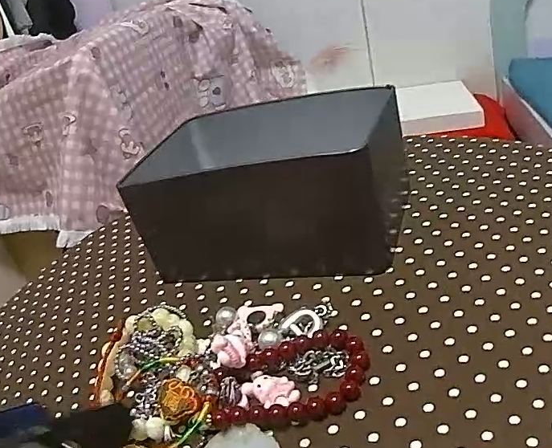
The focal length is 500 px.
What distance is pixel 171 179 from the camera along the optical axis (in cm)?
25.3

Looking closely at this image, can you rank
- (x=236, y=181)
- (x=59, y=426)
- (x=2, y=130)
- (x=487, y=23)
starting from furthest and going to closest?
(x=487, y=23) → (x=2, y=130) → (x=236, y=181) → (x=59, y=426)

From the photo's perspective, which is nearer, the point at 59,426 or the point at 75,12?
the point at 59,426

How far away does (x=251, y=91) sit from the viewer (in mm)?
1201

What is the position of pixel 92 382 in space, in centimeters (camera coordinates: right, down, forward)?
(-10.2, 7.9, 24.6)

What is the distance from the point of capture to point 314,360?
203 mm

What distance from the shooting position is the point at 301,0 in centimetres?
138.6

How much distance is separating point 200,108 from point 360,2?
2.011 ft

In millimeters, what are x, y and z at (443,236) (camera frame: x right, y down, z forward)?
(89, 6, 256)

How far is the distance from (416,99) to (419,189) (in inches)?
45.12

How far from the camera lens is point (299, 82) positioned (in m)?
1.270

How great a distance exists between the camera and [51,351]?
0.285 metres

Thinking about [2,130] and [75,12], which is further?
[75,12]

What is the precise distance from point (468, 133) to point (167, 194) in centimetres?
108.5

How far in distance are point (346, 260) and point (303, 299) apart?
0.096 feet

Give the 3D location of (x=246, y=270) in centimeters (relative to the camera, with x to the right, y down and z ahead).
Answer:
(-1.6, 2.5, 27.3)

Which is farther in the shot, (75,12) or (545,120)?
(75,12)

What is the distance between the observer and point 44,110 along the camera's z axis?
0.831 meters

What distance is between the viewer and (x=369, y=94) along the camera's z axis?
28.6 cm

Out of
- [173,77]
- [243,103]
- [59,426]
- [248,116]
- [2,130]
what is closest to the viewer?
[59,426]

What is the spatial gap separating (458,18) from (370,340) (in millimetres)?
1401

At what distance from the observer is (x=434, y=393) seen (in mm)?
173

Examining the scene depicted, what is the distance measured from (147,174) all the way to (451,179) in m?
0.190
